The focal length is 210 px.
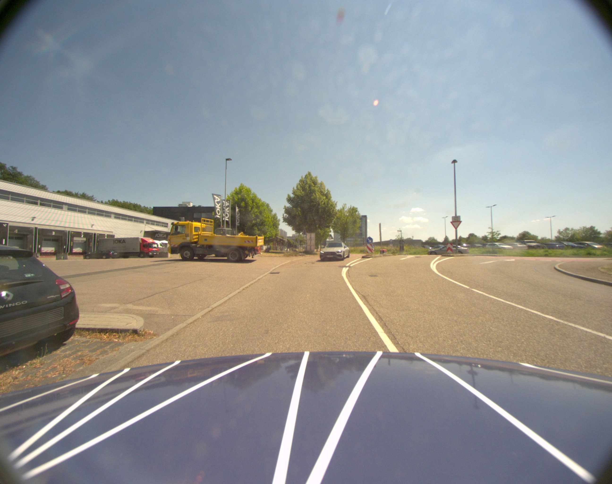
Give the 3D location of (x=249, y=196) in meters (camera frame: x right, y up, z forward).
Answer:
(-9.42, 7.81, 34.90)

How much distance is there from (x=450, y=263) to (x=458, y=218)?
267 inches

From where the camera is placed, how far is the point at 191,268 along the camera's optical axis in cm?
1225

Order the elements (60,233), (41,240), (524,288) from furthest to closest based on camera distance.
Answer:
(60,233) → (41,240) → (524,288)

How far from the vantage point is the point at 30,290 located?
112 inches

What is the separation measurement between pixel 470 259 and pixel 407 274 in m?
9.17

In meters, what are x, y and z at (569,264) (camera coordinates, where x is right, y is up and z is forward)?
(14.55, -1.09, 11.90)

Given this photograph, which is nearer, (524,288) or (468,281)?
(524,288)

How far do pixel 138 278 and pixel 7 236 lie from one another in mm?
30470

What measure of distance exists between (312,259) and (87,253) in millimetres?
40428

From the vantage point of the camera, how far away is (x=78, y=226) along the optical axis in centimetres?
3441

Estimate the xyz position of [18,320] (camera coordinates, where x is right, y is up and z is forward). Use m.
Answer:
(-3.46, -0.91, 2.58)

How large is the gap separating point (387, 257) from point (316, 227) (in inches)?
505

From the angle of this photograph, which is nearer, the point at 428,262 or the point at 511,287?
the point at 511,287

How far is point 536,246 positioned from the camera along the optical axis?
3333 centimetres

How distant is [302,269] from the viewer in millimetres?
13229

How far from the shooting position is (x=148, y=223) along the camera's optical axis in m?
49.0

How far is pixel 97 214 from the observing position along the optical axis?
123ft

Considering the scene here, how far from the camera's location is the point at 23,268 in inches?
116

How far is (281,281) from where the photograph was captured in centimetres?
933

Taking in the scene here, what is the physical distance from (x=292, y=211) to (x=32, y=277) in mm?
23438

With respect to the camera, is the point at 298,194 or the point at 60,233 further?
the point at 60,233

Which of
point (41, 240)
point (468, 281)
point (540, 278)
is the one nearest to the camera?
point (468, 281)
